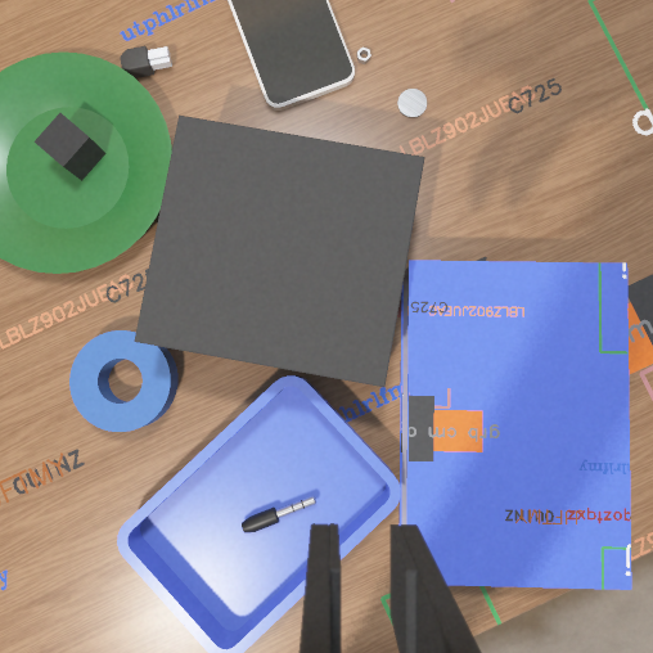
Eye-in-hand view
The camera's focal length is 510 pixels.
What's the spatial distance between the coin seen at <411, 103> and the plug seen at <274, 514>? Roughly is fine. -> It comes to 32 cm.
How far is the tray seen at <243, 483> away from the box seen at <280, 251>? Roughly is fine. -> About 17 cm apart.
Is the box seen at <280, 251> farther from the camera than the tray seen at <243, 483>, or is it the other way around? -> Probably the tray.
For the log: distance between pixel <390, 238> and the cube seen at <70, 147>? Roughly is fine. -> 23 cm or so.
what is distance between the book seen at <517, 422> and the plate seen at <39, 192>
Roughly is fine. -> Around 38 cm, point to point.
What is the depth value of the coin seen at <411, 103>? Roughly is fine. -> Somewhere near 39 cm.
